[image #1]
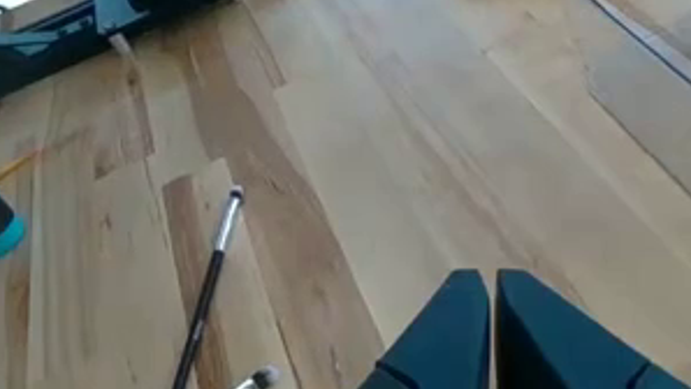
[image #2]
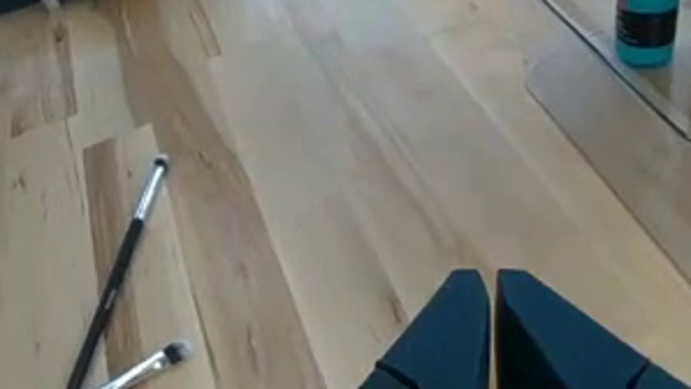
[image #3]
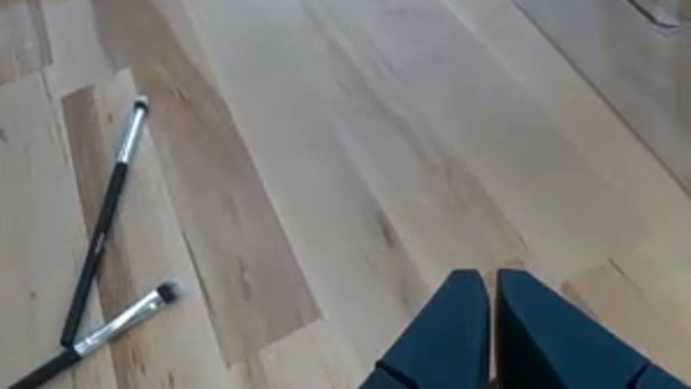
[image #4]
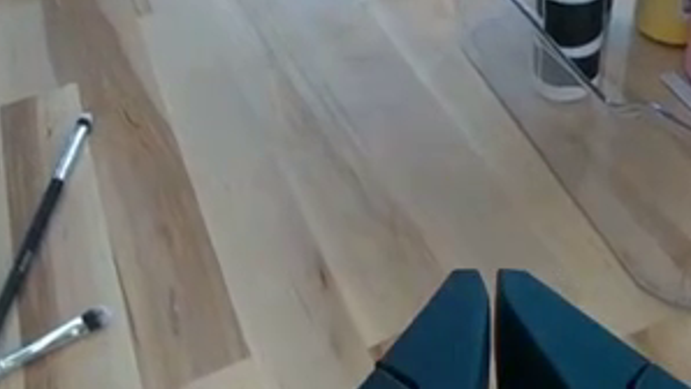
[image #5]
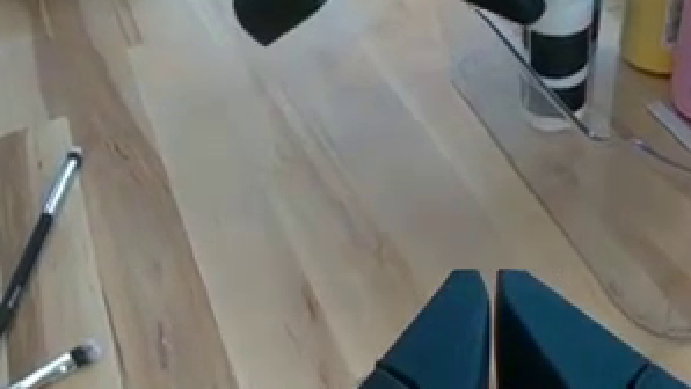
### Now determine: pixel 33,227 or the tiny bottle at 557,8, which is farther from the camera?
Pixel 33,227

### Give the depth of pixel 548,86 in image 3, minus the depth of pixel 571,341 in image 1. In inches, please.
11.1 inches

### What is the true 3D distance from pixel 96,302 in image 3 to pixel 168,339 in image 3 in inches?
1.8 inches

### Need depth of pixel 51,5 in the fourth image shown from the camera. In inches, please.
20.5 inches

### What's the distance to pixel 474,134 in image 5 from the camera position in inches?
15.7 inches

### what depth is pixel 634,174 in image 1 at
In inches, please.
14.3 inches

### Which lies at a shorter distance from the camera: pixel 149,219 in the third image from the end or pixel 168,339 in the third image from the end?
Pixel 168,339 in the third image from the end

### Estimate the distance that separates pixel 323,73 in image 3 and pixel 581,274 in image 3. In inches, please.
7.5 inches

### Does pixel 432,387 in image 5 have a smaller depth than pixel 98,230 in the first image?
Yep

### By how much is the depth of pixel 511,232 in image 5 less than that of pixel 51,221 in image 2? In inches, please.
3.4 inches

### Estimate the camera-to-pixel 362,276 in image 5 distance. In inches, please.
13.5 inches

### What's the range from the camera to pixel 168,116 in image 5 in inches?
17.6 inches

